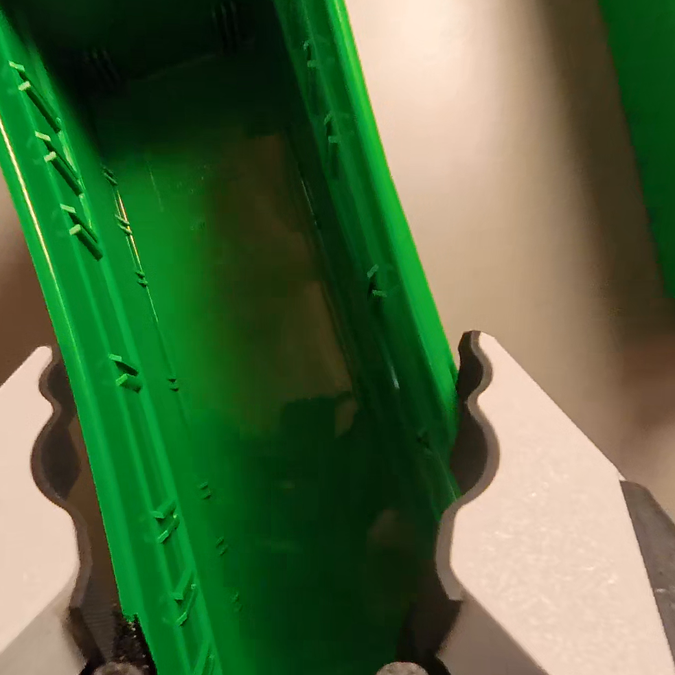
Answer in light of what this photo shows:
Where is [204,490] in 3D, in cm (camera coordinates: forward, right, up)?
(22.0, -5.7, -6.5)

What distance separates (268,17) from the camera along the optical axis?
0.758ft

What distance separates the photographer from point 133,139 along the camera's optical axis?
0.774 feet

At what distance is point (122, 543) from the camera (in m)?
0.13

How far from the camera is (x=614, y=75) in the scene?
0.29 metres

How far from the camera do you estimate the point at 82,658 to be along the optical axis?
2.54 inches

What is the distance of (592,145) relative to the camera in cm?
29.1

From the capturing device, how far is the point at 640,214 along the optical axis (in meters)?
0.29

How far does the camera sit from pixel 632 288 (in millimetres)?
287

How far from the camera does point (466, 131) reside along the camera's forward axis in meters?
0.29
